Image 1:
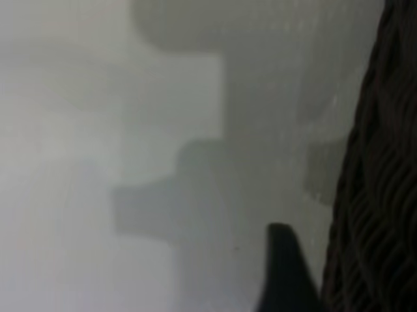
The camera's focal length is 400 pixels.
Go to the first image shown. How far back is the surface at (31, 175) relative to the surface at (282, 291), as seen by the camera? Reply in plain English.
The surface at (31, 175) sits 65 millimeters further back.
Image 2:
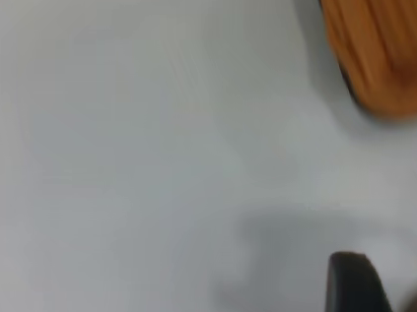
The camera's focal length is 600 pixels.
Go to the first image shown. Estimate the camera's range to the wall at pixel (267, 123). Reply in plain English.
Somewhere near 147 millimeters.
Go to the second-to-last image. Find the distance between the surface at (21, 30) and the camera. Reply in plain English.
About 139 millimeters.
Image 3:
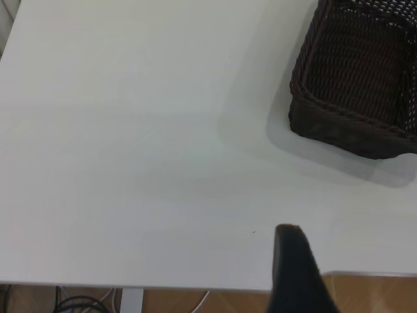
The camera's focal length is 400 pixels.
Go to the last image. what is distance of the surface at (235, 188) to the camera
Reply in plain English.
Maybe 474 millimeters.
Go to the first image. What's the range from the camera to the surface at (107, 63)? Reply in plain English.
Depth: 142 millimeters.
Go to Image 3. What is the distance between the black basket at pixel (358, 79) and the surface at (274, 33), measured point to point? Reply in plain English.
Best guess: 136 millimeters.
